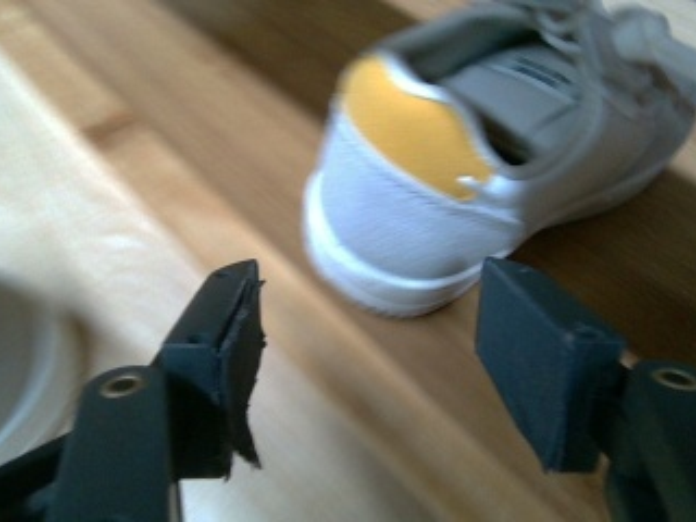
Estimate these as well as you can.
Q1. the spot at pixel [222, 40] or the spot at pixel [216, 185] nearer to camera
Use a full sentence.
A1. Checking the spot at pixel [222, 40] against the spot at pixel [216, 185], the one with less depth is the spot at pixel [216, 185].

Q2. Camera distance of the spot at pixel [357, 362]? Use a full sentence.
A2. The range from the camera to the spot at pixel [357, 362] is 14.8 cm.

Q3. Looking from the camera, how much further away is the spot at pixel [133, 25] than the spot at pixel [5, 212]? Use a full sentence.
A3. Compared with the spot at pixel [5, 212], the spot at pixel [133, 25] is farther from the lens by 6.0 cm.

